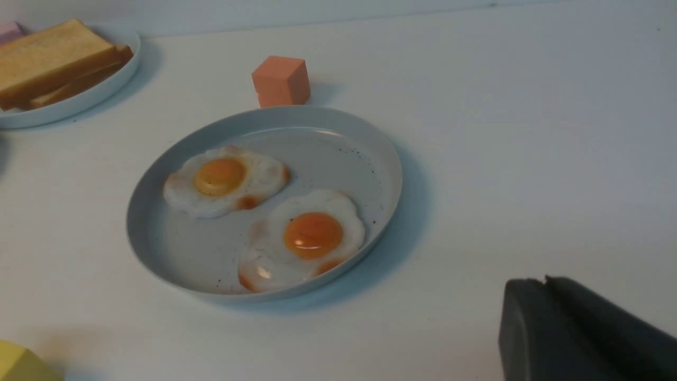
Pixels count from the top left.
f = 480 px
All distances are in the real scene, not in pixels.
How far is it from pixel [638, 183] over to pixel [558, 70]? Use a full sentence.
The vector from pixel [638, 183] to pixel [558, 70] has a length of 15.0cm.
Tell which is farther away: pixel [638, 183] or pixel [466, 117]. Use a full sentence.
Seen from the camera, of pixel [638, 183] and pixel [466, 117] the further one is pixel [466, 117].
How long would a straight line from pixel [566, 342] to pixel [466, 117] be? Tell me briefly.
From pixel [566, 342] to pixel [466, 117] it is 32.0cm.
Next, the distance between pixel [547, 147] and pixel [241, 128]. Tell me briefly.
distance from pixel [547, 147] to pixel [241, 128] is roughly 23.5cm
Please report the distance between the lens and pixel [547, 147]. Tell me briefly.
The camera is separated from pixel [547, 147] by 35.1cm.
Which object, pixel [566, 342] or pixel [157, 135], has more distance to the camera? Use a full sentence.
Of the two, pixel [566, 342] and pixel [157, 135], the farther is pixel [157, 135].
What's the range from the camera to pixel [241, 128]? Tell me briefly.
The z-distance from the camera to pixel [241, 128] is 39.0cm.
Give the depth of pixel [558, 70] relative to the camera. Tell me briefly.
The photo places pixel [558, 70] at a depth of 42.3cm.
